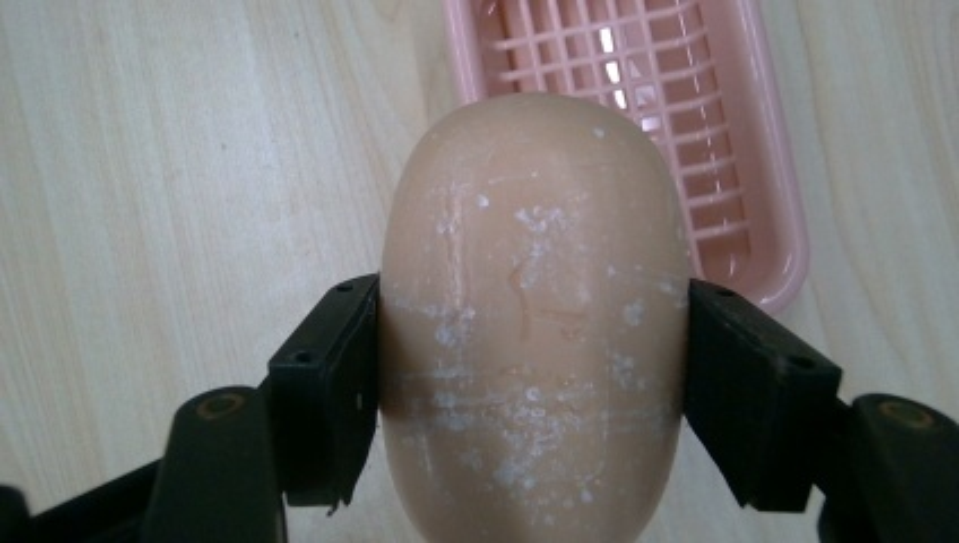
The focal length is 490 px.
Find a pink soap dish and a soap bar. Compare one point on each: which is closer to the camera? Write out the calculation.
Pink soap dish: at (663, 59), depth: about 15.0 cm
Soap bar: at (534, 277), depth: about 7.3 cm
Depths: 7.3 < 15.0
Closer: soap bar
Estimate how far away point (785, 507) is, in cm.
7.0
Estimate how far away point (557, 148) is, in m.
0.076
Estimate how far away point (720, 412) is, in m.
0.077
